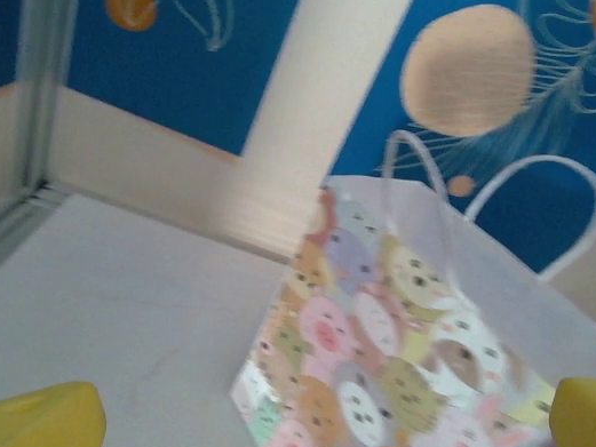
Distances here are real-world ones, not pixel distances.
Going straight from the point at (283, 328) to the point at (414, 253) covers 16.2 cm.
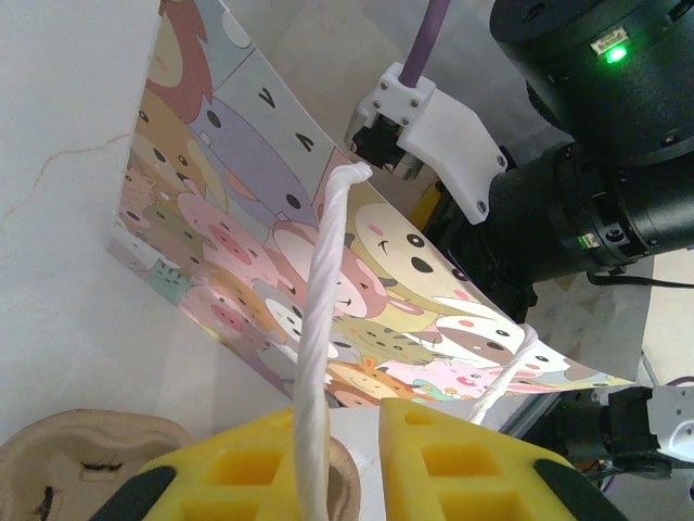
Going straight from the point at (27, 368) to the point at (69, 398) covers 3.2 cm.
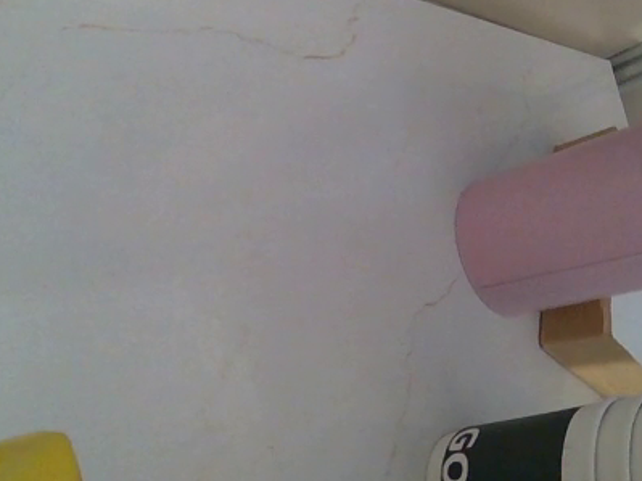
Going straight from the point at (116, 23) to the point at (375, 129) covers 17.3 cm.
